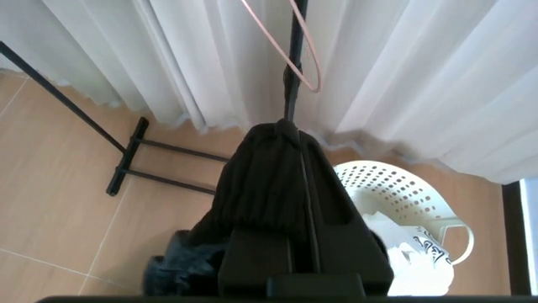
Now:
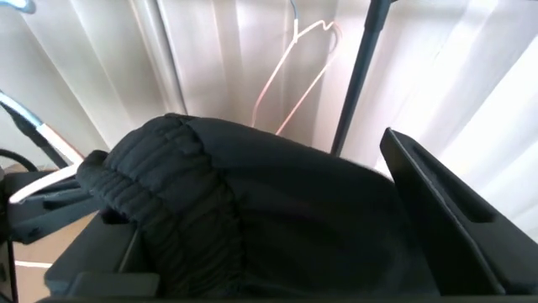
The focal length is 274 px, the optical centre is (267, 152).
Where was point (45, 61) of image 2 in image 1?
out of view
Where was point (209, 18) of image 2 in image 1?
out of view
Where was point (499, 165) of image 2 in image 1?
[520, 78]
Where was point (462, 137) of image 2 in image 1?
[480, 40]
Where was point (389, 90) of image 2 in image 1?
out of view
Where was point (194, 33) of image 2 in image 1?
out of view
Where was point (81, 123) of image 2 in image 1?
[51, 20]
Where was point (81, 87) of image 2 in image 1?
out of view
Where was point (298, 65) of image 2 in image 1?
out of view
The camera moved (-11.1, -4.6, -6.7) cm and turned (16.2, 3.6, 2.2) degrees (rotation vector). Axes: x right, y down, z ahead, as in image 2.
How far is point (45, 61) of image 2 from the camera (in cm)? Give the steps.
In image 1: out of view, so can't triangulate
Estimated depth ≈ 82.7 cm
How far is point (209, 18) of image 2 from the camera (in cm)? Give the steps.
In image 1: out of view, so can't triangulate
Estimated depth ≈ 62.6 cm
